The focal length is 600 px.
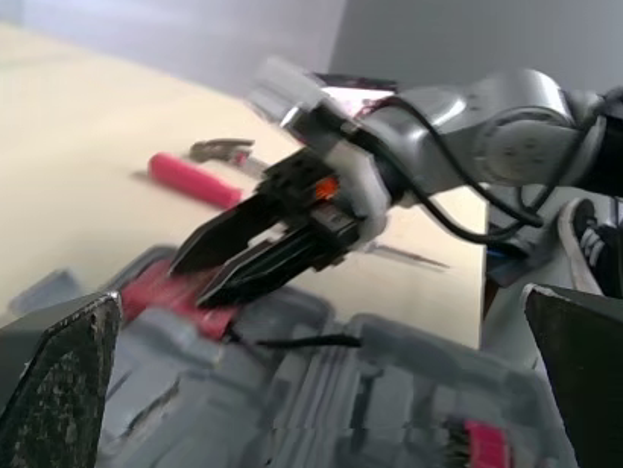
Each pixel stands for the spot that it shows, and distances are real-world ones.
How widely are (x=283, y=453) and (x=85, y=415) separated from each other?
16.5 centimetres

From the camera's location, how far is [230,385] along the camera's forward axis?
25.9 centimetres

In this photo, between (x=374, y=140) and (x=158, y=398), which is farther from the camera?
(x=374, y=140)

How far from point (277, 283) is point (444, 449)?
11.6cm

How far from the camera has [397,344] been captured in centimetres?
32.0

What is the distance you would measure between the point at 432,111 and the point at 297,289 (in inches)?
4.92

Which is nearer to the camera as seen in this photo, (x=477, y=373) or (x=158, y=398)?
(x=158, y=398)

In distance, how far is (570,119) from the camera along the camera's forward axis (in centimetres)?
33.3

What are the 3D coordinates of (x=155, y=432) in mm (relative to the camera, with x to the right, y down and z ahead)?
(-60, 77, 226)

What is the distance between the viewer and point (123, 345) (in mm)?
270

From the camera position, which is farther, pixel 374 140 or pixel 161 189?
pixel 161 189

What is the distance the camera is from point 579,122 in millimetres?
334

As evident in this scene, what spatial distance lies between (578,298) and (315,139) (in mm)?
233

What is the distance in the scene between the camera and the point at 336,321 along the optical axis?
1.063 ft

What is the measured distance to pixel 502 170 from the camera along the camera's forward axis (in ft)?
1.15

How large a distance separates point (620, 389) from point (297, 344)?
221 mm

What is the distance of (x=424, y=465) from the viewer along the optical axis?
25.0 cm

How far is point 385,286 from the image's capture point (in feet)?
1.33

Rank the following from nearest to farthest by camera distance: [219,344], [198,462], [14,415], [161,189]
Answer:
[14,415] < [198,462] < [219,344] < [161,189]

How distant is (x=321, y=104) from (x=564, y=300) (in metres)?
0.23

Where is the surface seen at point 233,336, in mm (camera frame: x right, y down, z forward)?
(-38, 50, 292)

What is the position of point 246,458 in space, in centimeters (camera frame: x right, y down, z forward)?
(-2.5, 8.5, 22.4)

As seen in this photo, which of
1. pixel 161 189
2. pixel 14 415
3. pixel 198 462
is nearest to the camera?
pixel 14 415
